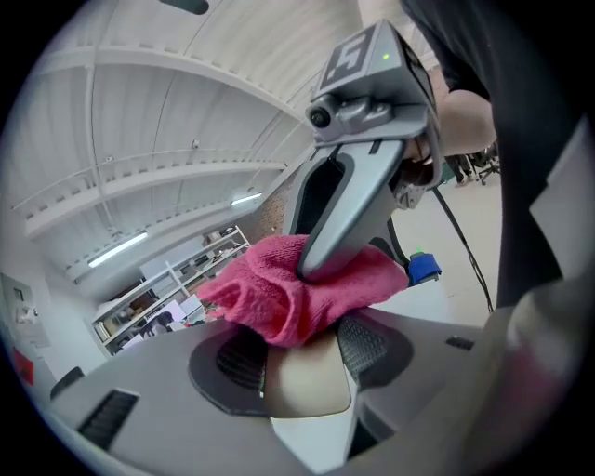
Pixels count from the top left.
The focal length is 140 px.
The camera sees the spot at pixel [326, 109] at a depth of 10.0 cm.
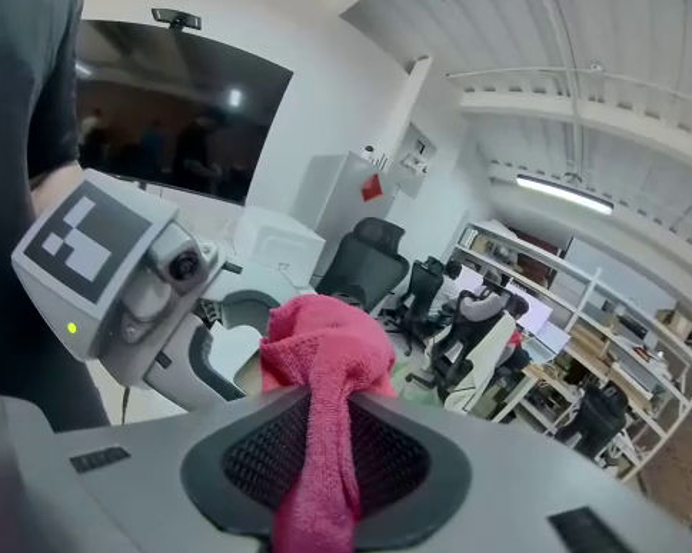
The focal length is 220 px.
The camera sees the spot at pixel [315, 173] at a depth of 152.1 cm.
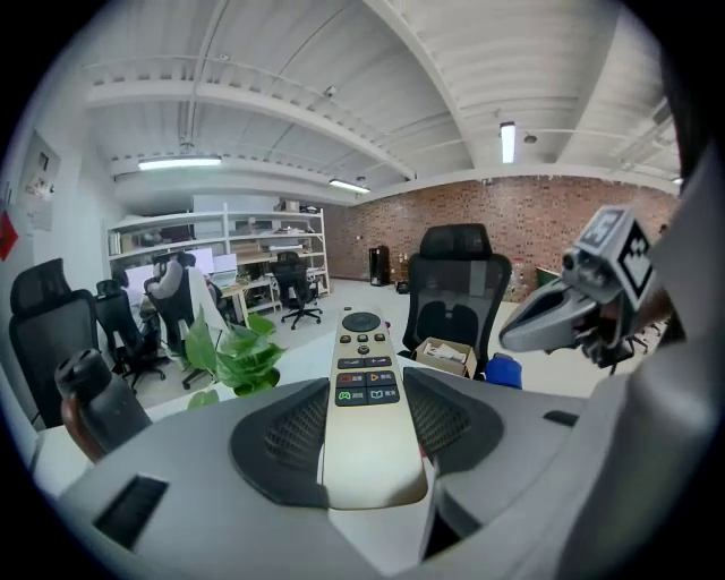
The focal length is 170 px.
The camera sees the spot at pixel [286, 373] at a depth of 40.6 cm.
